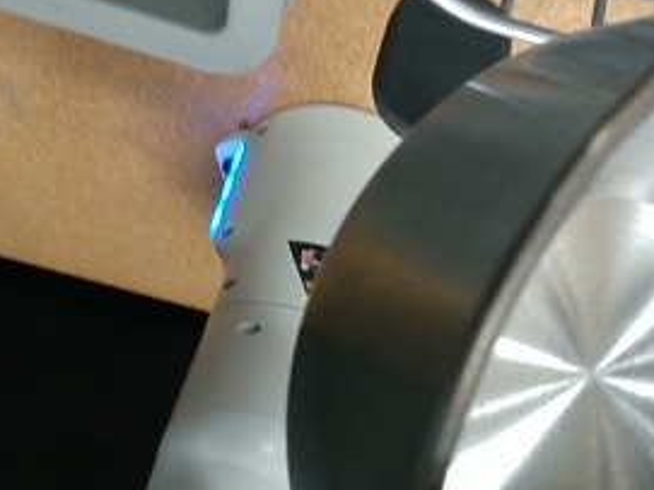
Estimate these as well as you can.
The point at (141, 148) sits 547 millimetres from the camera.
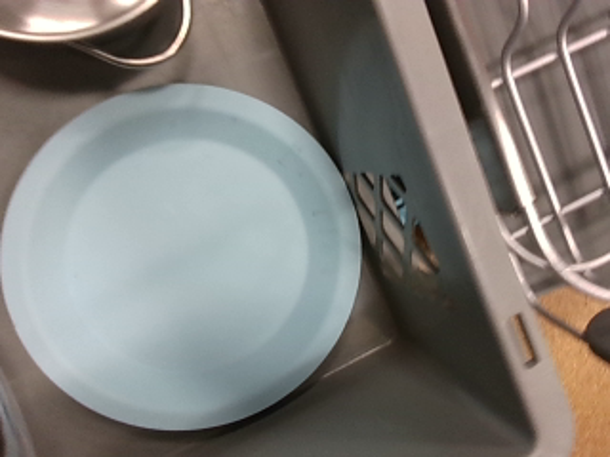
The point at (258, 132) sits 278 millimetres from the camera.
